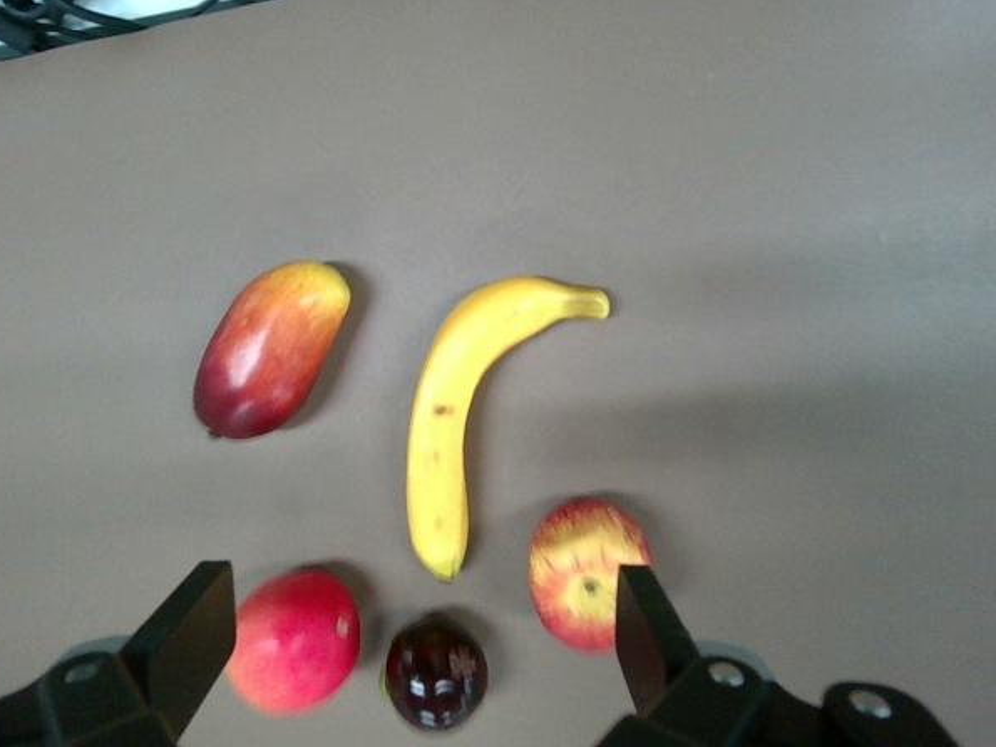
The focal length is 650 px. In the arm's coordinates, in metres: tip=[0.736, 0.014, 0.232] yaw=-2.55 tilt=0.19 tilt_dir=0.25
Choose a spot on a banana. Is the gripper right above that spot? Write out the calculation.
Banana: pixel (461, 412)
Spot straight below the gripper: (517, 444)
Gap right in the image ≈ -0.026 m
Gap up in the image ≈ 0.024 m
Image right, in the arm's axes = (cos(yaw), sin(yaw)) = (cos(-2.55), sin(-2.55)) = (-0.830, -0.558)
Image up, in the arm's axes = (-sin(yaw), cos(yaw)) = (0.558, -0.830)
Move = gap right × image right + gap up × image up = -0.026 × (-0.830, -0.558) + 0.024 × (0.558, -0.830) = (0.035, -0.005) m
New position = tip + move = (0.736, 0.014) + (0.035, -0.005) = (0.771, 0.009) m
Distance to move = √(0.035² + (-0.005)²) = 0.035 m
Lined up (within 0.02 m)? 0.035 ≥ 0.02, so no
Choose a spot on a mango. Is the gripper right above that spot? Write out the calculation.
Mango: pixel (270, 349)
Spot straight below the gripper: (517, 444)
Gap right in the image ≈ -0.130 m
Gap up in the image ≈ 0.061 m
Image right, in the arm's axes = (cos(yaw), sin(yaw)) = (cos(-2.55), sin(-2.55)) = (-0.830, -0.558)
Image up, in the arm's axes = (-sin(yaw), cos(yaw)) = (0.558, -0.830)
Move = gap right × image right + gap up × image up = -0.130 × (-0.830, -0.558) + 0.061 × (0.558, -0.830) = (0.142, 0.022) m
New position = tip + move = (0.736, 0.014) + (0.142, 0.022) = (0.878, 0.036) m
Distance to move = √(0.142² + 0.022²) = 0.144 m
Lined up (within 0.02 m)? 0.144 ≥ 0.02, so no
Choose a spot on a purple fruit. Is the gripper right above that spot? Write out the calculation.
Purple fruit: pixel (436, 672)
Spot straight below the gripper: (517, 444)
Gap right in the image ≈ -0.043 m
Gap up in the image ≈ -0.120 m
Image right, in the arm's axes = (cos(yaw), sin(yaw)) = (cos(-2.55), sin(-2.55)) = (-0.830, -0.558)
Image up, in the arm's axes = (-sin(yaw), cos(yaw)) = (0.558, -0.830)
Move = gap right × image right + gap up × image up = -0.043 × (-0.830, -0.558) + (-0.120) × (0.558, -0.830) = (-0.031, 0.124) m
New position = tip + move = (0.736, 0.014) + (-0.031, 0.124) = (0.705, 0.138) m
Distance to move = √((-0.031)² + 0.124²) = 0.128 m
Lined up (within 0.02 m)? 0.128 ≥ 0.02, so no
